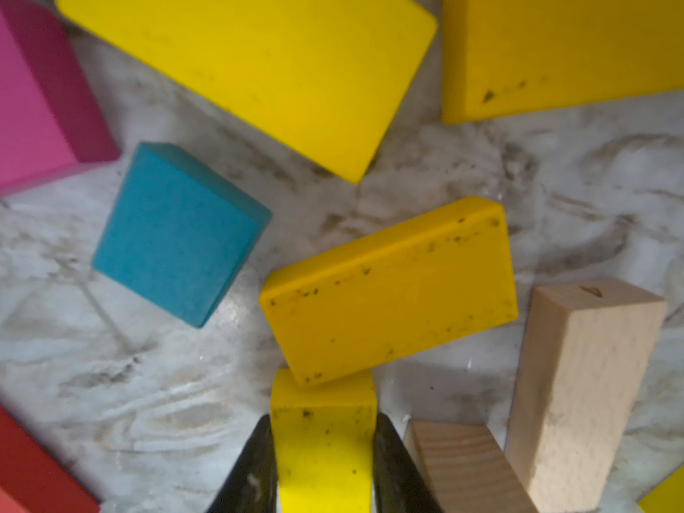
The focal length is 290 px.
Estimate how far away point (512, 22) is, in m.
0.051
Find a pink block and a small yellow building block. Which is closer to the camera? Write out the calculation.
Pink block: pixel (11, 121), depth ≈ 5.5 cm
Small yellow building block: pixel (323, 419), depth ≈ 8.0 cm
Compare the depths: 5.5 < 8.0
Closer to the camera: pink block
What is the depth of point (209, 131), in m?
0.069
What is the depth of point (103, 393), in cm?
9.6
